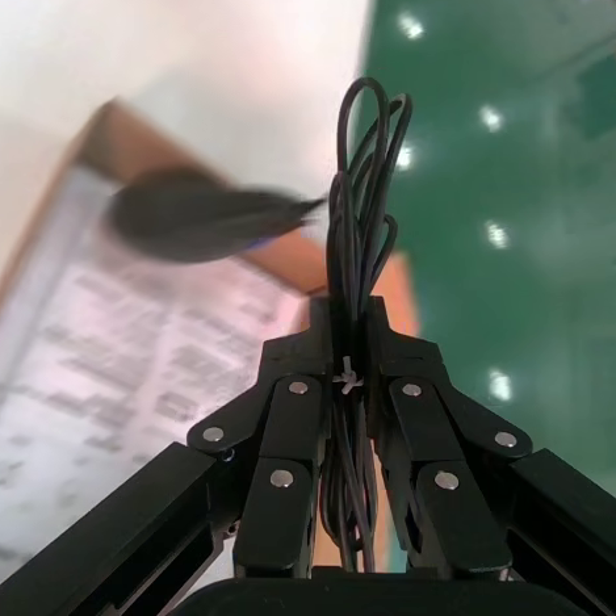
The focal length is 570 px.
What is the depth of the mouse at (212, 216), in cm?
29.9
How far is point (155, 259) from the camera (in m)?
0.32
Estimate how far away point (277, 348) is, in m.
0.13
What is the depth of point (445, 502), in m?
0.09
